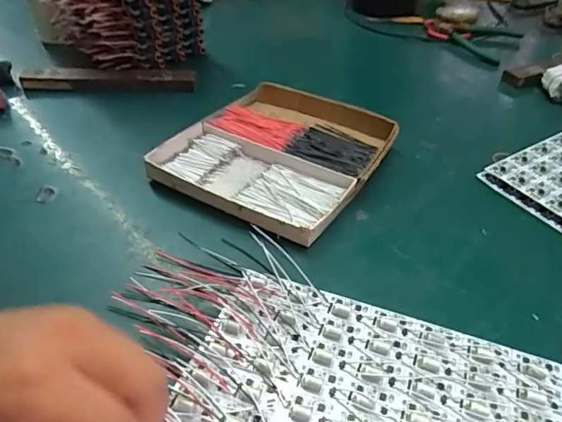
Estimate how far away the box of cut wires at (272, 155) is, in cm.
48.2
